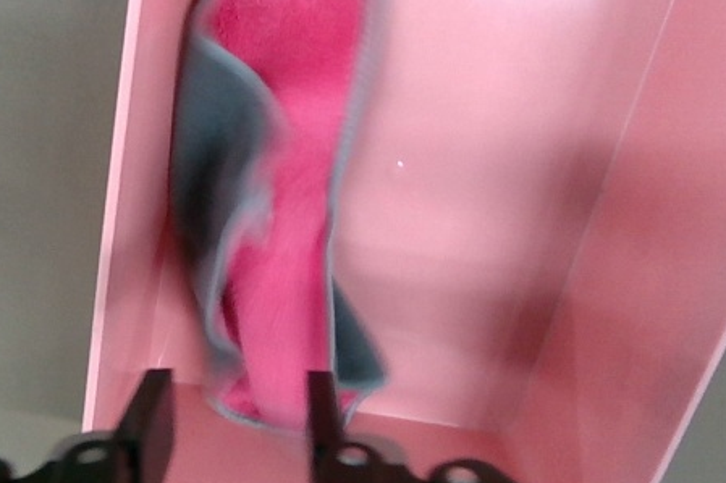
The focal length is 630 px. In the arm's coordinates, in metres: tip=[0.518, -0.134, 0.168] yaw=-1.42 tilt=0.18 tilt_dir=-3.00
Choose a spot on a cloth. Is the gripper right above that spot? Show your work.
Cloth: at (280, 226)
Where the gripper would land: (257, 225)
Gap right in the picture ≈ 0.011 m
Gap up in the picture ≈ -0.002 m
Picture right, in the arm's axes = (cos(yaw), sin(yaw)) = (cos(-1.42), sin(-1.42)) = (0.150, -0.989)
Picture up, in the arm's axes = (-sin(yaw), cos(yaw)) = (0.989, 0.150)
Move = gap right × picture right + gap up × picture up = 0.011 × (0.150, -0.989) + (-0.002) × (0.989, 0.150) = (0.000, -0.011) m
New position = tip + move = (0.518, -0.134) + (0.000, -0.011) = (0.518, -0.145) m
Distance to move = √(0.000² + (-0.011)²) = 0.011 m
Lined up (within 0.02 m)? 0.011 < 0.02, so yes
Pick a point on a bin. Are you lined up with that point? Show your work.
Bin: at (539, 194)
Where the gripper would land: (257, 225)
Gap right in the picture ≈ 0.147 m
Gap up in the picture ≈ 0.001 m
Picture right, in the arm's axes = (cos(yaw), sin(yaw)) = (cos(-1.42), sin(-1.42)) = (0.150, -0.989)
Picture up, in the arm's axes = (-sin(yaw), cos(yaw)) = (0.989, 0.150)
Move = gap right × picture right + gap up × picture up = 0.147 × (0.150, -0.989) + 0.001 × (0.989, 0.150) = (0.023, -0.145) m
New position = tip + move = (0.518, -0.134) + (0.023, -0.145) = (0.541, -0.279) m
Distance to move = √(0.023² + (-0.145)²) = 0.147 m
Lined up (within 0.02 m)? 0.147 ≥ 0.02, so no
